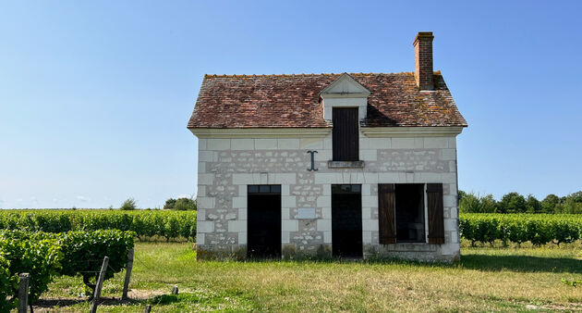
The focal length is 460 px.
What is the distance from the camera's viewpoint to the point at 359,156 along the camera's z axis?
49.5ft

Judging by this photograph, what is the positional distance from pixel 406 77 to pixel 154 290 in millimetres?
12093

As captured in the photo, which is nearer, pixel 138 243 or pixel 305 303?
pixel 305 303

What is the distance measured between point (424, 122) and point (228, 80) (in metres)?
7.49

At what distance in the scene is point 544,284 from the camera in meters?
11.3

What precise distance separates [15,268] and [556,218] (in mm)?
26589

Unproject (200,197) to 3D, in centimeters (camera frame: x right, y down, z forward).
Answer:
(-293, 132, 1497)

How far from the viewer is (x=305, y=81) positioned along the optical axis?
17672mm

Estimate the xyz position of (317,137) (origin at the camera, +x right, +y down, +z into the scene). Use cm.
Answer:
(86, -62, 1516)

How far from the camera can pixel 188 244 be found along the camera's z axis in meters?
22.4

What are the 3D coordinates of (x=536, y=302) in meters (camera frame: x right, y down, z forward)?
(4.91, 2.92, 9.30)

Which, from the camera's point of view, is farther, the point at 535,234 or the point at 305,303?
the point at 535,234

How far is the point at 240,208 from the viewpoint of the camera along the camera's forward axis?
1495 centimetres

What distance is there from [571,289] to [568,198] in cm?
4328

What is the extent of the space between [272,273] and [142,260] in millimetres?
5708

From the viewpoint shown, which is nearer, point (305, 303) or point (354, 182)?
point (305, 303)

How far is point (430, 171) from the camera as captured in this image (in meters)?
15.0

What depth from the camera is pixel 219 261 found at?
1462cm

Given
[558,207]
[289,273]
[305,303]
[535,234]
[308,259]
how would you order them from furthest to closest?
[558,207] > [535,234] > [308,259] > [289,273] > [305,303]

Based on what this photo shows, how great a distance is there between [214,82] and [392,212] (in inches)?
322

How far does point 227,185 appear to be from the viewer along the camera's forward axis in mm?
15062

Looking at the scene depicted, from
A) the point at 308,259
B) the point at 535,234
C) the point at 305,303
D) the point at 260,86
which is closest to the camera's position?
the point at 305,303

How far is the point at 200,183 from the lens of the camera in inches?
591
